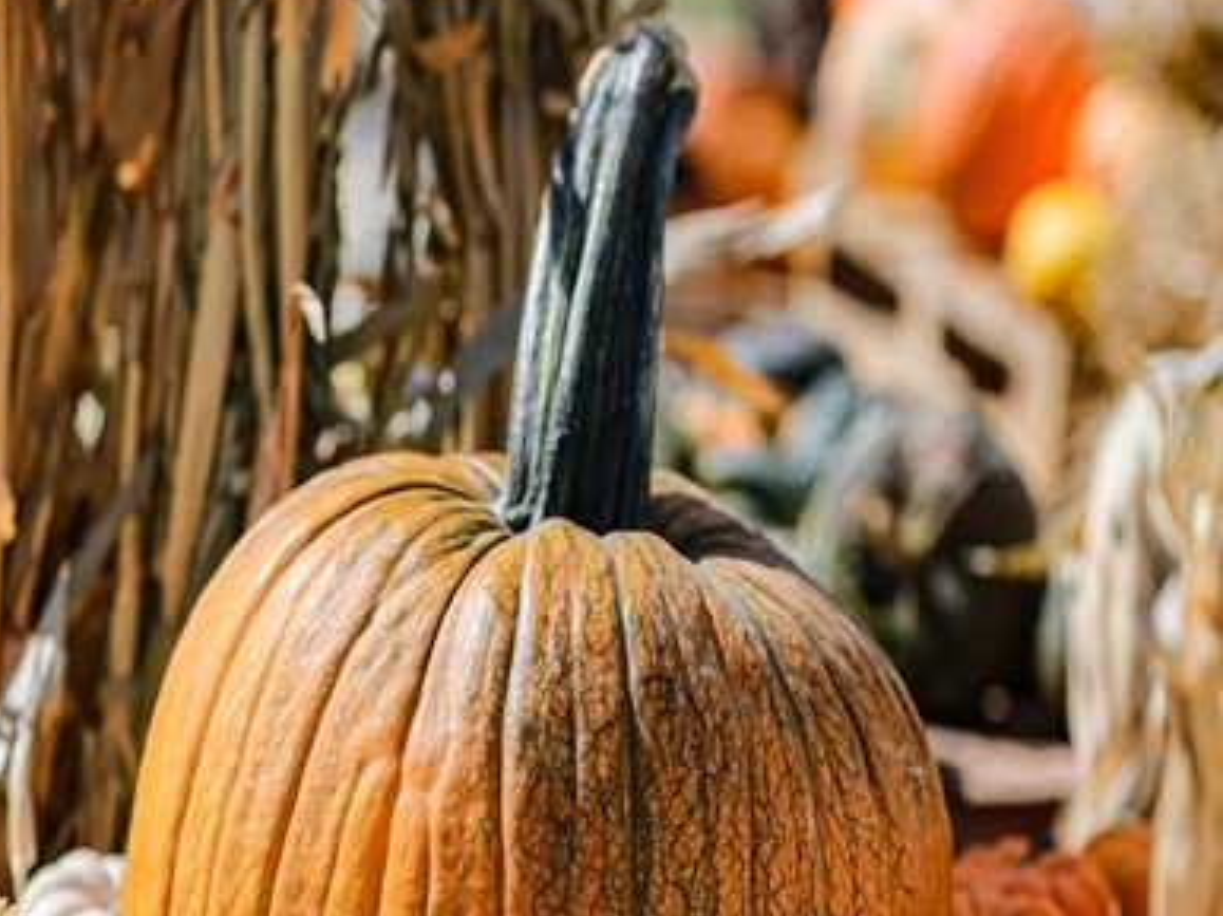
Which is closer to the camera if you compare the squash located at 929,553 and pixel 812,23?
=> The squash located at 929,553
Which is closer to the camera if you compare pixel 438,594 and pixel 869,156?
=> Pixel 438,594
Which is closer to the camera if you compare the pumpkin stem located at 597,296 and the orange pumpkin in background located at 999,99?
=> The pumpkin stem
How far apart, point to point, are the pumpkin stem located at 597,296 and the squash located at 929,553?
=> 0.79 meters
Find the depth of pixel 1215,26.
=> 2.02 meters
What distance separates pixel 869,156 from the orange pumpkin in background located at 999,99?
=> 0.10 meters
